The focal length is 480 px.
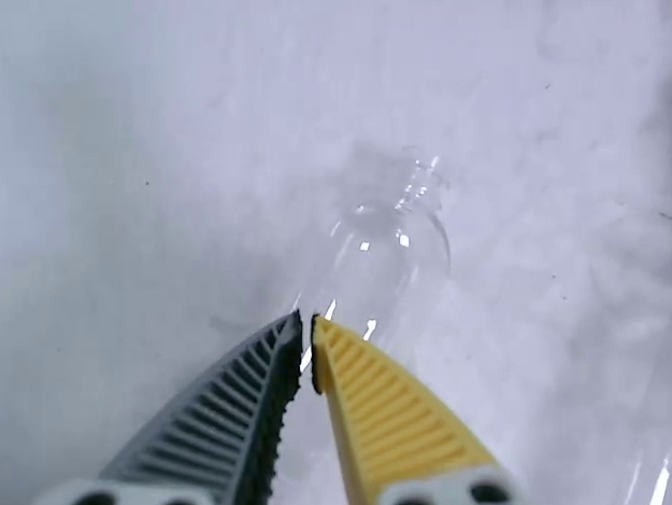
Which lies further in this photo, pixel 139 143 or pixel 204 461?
pixel 139 143

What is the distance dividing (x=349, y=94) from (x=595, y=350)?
0.409 ft

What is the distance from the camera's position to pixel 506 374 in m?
0.159

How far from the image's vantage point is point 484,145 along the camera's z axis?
17.6cm

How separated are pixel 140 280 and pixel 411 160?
0.108 m

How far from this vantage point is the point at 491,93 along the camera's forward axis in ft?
0.590

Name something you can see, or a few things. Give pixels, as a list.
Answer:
- clear bottle (386, 243)

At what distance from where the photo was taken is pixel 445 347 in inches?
6.40

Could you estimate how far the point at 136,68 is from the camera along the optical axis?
0.197 meters

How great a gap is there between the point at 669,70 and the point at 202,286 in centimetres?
18.7

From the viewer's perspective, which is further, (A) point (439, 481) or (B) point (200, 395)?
(B) point (200, 395)

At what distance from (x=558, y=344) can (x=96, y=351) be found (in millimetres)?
159

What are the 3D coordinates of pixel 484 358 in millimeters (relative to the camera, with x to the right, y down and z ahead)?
(49, 35, 161)

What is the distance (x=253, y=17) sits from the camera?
197mm

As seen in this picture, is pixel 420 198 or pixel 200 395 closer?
pixel 200 395

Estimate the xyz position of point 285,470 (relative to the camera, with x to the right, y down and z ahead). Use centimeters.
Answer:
(-1.7, 7.1, 15.9)

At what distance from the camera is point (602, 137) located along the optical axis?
0.172 meters

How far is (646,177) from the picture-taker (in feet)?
0.551
